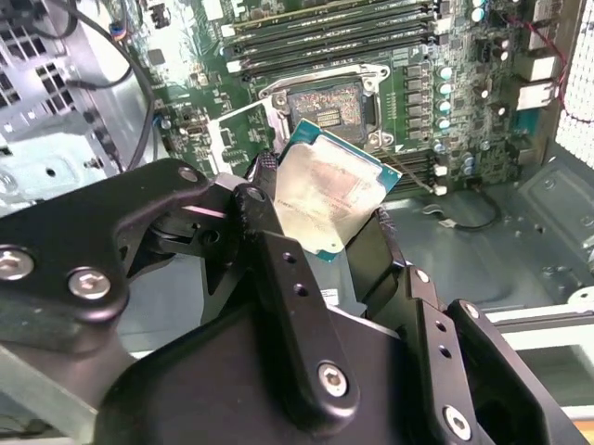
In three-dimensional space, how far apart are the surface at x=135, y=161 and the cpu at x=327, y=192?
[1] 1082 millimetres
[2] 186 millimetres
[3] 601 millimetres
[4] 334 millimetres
[2]

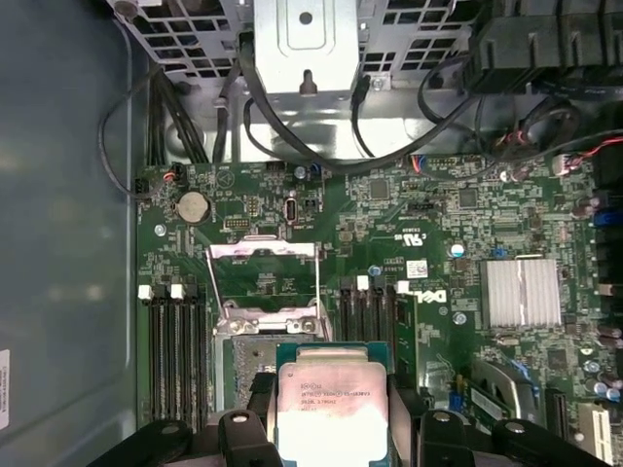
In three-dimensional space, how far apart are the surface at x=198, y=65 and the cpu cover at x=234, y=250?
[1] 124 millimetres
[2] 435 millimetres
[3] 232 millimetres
[1]

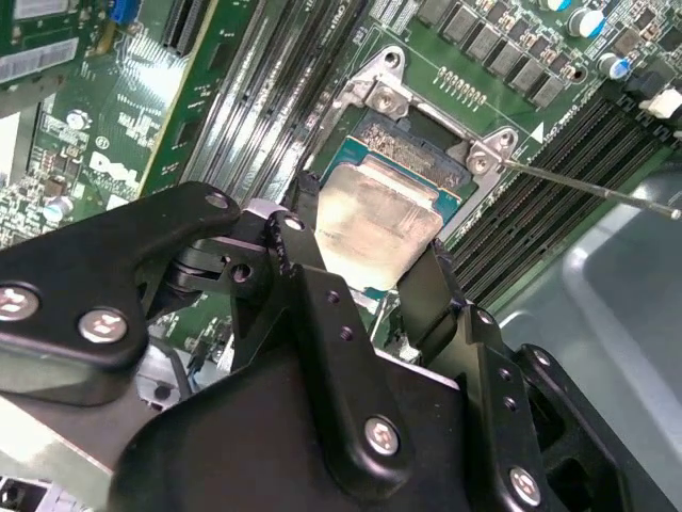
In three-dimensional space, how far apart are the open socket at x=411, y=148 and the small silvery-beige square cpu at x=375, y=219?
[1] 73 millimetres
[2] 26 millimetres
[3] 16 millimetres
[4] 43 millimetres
[4]

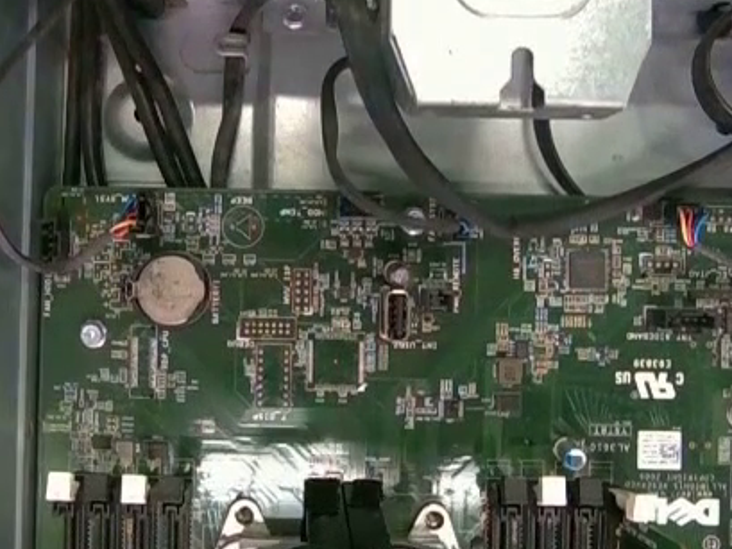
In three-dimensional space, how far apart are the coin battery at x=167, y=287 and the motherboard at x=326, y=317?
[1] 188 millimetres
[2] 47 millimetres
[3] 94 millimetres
[2]

